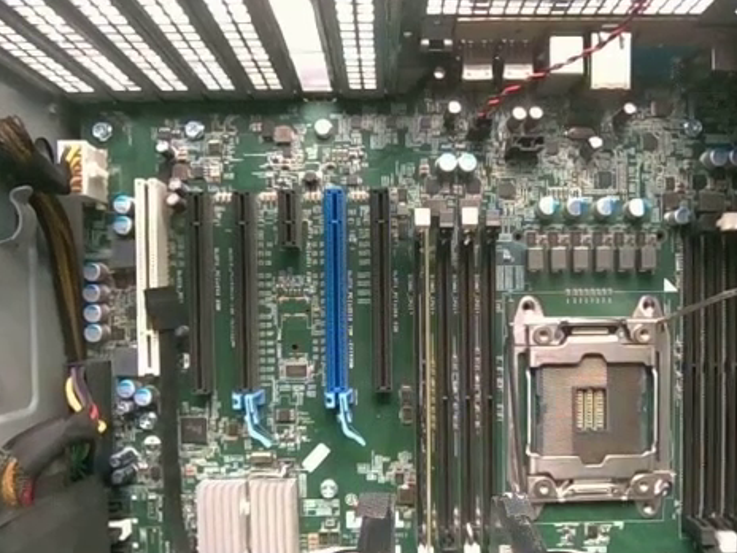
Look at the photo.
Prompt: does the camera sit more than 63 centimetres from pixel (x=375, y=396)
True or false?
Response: false

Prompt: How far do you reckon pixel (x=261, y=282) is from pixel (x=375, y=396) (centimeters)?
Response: 7.4 centimetres

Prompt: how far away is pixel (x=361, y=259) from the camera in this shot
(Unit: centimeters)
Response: 28.8 centimetres

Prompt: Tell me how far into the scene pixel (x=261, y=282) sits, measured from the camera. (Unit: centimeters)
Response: 28.9 centimetres

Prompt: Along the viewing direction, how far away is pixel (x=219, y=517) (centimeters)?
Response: 27.3 centimetres

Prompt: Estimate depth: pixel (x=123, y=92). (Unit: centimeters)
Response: 28.4 centimetres

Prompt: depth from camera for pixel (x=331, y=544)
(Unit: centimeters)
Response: 28.0 centimetres

